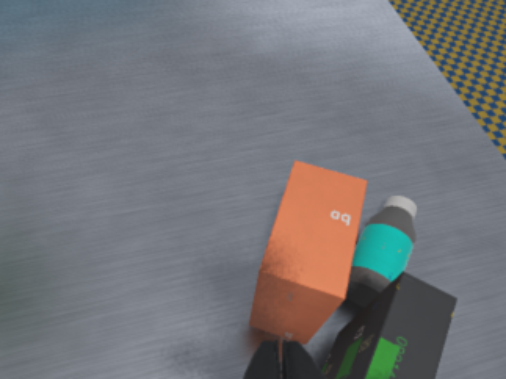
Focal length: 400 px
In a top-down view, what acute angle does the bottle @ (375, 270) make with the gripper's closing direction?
60°.
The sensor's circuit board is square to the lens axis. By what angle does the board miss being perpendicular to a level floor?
58°.
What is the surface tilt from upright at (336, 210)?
90°.
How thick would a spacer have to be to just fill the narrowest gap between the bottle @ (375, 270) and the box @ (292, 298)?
0.013 m.
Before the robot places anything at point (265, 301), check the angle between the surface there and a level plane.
90°.
